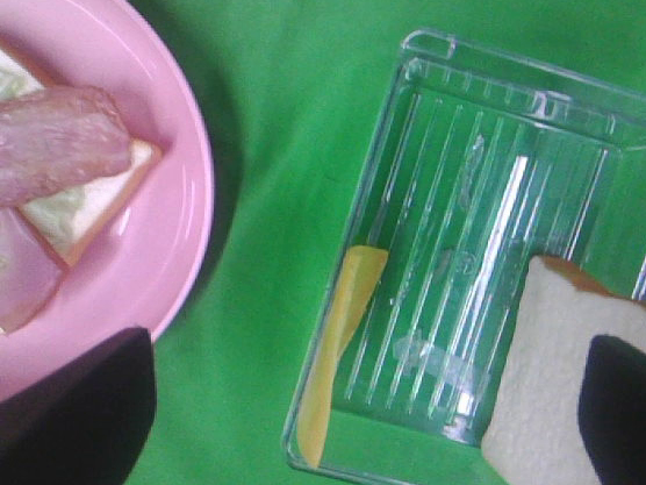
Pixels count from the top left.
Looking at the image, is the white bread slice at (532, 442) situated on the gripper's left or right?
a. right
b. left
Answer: a. right
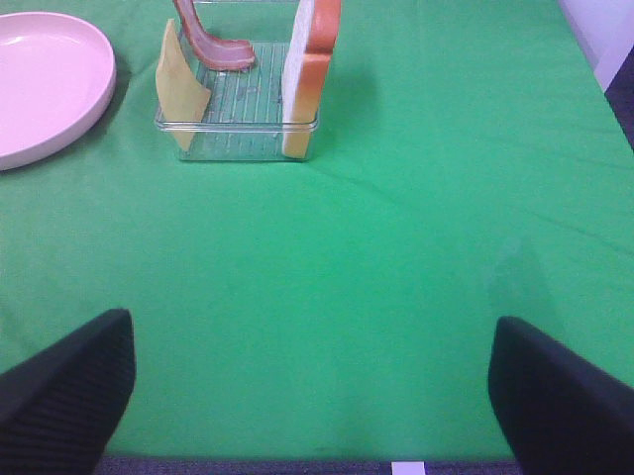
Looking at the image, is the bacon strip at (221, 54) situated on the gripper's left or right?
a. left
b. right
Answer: a. left
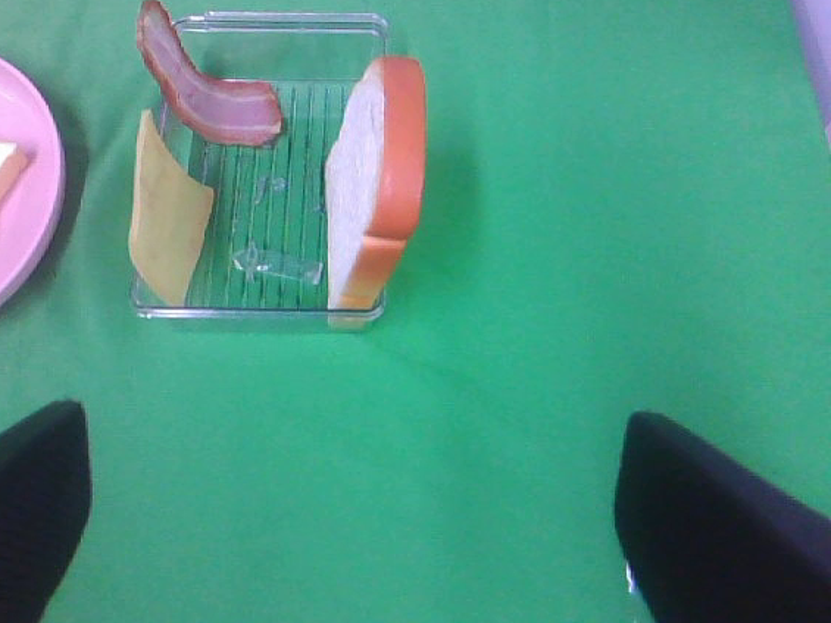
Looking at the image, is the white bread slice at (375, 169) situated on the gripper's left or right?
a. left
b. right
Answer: b. right
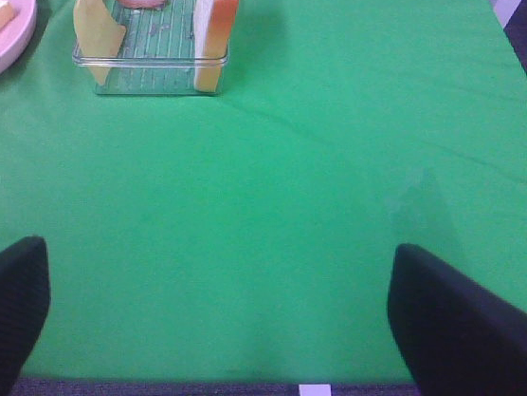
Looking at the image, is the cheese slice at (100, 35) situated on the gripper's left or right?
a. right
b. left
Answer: b. left
